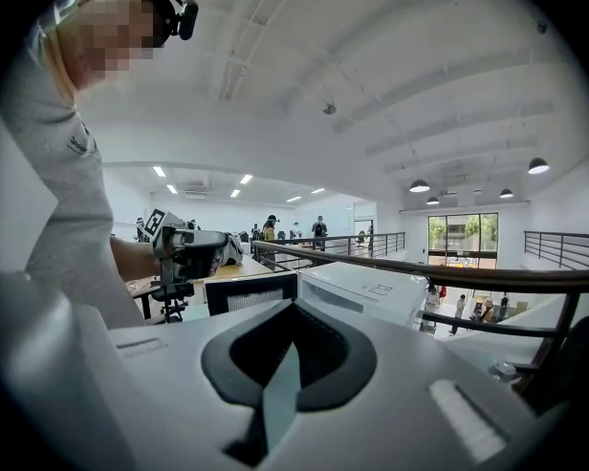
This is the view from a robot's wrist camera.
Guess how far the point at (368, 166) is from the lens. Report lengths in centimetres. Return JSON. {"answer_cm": 427.3}
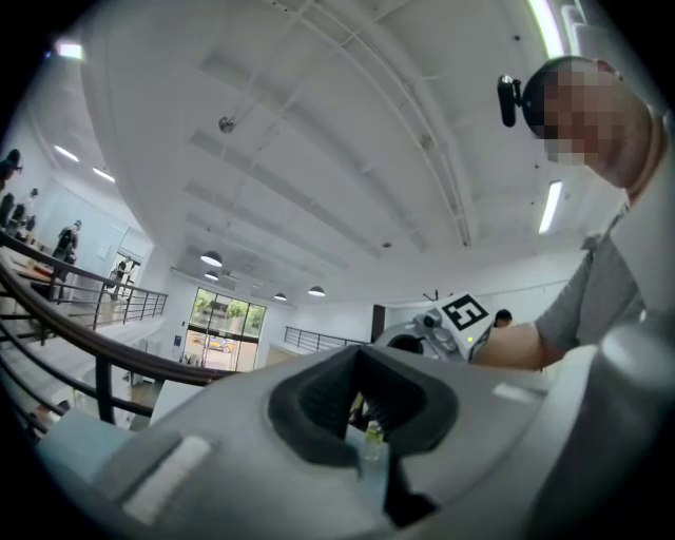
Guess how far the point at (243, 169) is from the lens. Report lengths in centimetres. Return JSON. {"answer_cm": 268.4}
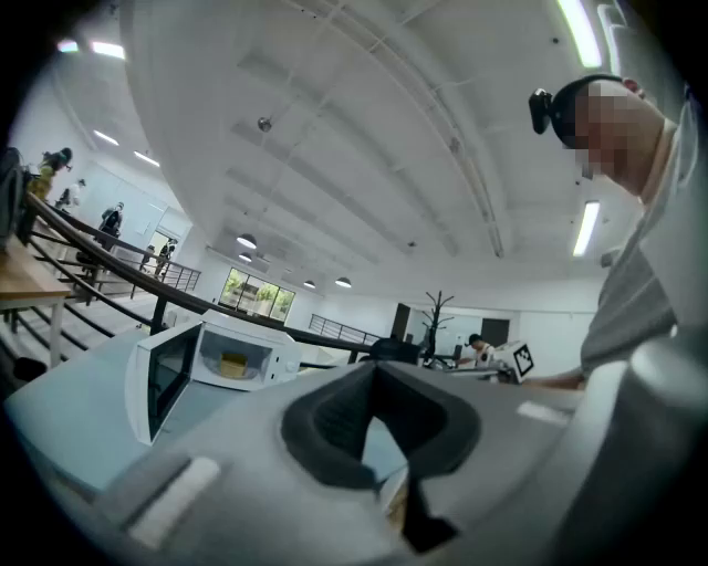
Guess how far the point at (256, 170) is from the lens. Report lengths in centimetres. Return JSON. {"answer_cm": 337.5}
